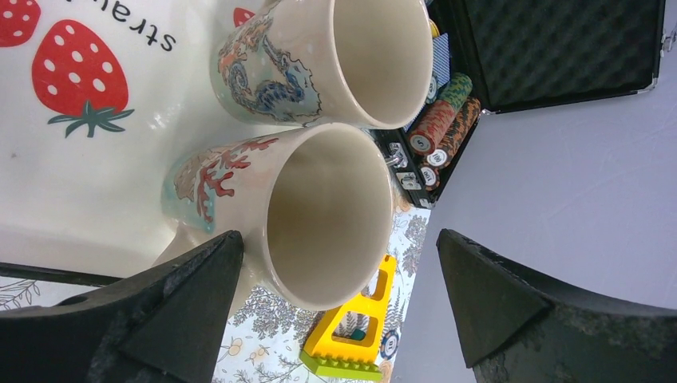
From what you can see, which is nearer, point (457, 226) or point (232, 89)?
point (232, 89)

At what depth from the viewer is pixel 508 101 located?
52.0 centimetres

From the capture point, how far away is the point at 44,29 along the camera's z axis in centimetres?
18.8

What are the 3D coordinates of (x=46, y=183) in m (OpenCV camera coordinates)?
(-0.168, -0.007, 0.194)

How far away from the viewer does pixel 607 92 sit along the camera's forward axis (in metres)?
0.442

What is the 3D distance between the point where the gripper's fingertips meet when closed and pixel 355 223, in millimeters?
65

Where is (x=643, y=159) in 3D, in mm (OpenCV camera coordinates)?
(357, -43, 403)

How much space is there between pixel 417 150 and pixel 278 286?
1.108ft

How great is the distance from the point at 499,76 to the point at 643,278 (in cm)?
31.0

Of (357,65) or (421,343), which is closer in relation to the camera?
(357,65)

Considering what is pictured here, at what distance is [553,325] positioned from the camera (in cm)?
6.9

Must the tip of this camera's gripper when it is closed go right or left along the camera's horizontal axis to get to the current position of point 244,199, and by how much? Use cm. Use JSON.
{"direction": "left", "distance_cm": 4.2}

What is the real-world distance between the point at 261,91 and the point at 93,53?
0.332ft

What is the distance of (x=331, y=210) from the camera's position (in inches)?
8.74

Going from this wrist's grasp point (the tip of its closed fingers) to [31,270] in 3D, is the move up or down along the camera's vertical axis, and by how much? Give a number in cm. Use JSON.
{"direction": "down", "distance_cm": 2.2}

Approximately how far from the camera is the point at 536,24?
1.395ft

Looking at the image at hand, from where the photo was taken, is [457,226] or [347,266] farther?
[457,226]

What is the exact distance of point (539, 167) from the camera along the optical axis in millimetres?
475

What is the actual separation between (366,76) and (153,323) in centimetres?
20.1

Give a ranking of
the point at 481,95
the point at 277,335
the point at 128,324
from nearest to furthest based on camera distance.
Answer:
1. the point at 128,324
2. the point at 277,335
3. the point at 481,95

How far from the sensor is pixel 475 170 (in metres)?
0.534

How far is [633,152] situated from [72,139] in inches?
21.76

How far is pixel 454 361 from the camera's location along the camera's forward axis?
0.464 meters

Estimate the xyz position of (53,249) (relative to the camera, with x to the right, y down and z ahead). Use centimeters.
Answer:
(-16.8, 3.1, 19.9)

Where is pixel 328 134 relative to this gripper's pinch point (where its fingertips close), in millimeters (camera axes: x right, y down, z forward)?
(-6, -48, 20)

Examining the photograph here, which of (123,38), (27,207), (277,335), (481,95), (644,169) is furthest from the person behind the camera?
(481,95)

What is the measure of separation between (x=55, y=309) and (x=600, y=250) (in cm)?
49.7
